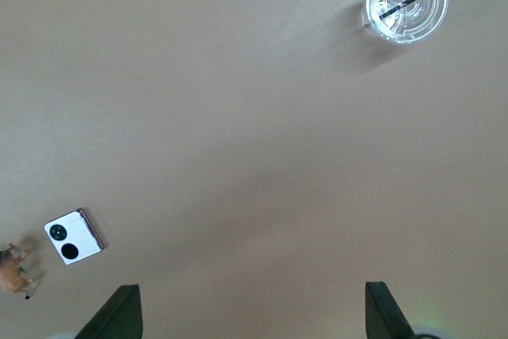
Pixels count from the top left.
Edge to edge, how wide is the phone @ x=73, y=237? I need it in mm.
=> Close to 79 mm.
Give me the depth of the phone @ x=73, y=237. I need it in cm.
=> I'd estimate 67.1 cm.
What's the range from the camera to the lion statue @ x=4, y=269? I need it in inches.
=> Its depth is about 26.8 in.
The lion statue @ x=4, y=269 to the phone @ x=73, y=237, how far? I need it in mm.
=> I get 145 mm.
